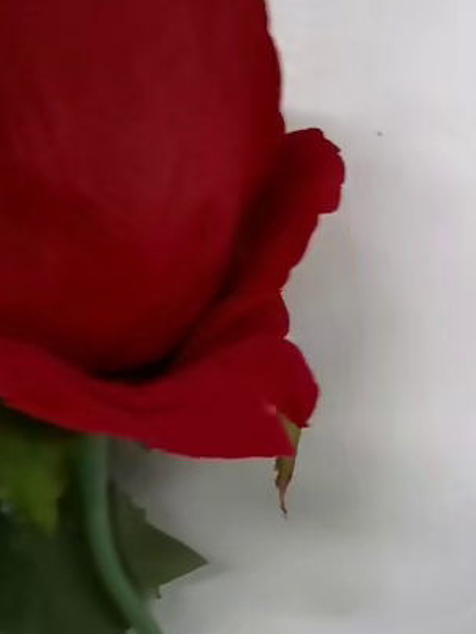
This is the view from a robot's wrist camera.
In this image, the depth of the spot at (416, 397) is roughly 0.124 meters.
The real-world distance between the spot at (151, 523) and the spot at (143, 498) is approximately 0.005 meters.
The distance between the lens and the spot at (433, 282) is 0.125 meters.
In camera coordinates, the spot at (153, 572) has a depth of 0.115 meters.
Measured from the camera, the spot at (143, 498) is 0.122 meters away.
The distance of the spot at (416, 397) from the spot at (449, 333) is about 0.014 meters.
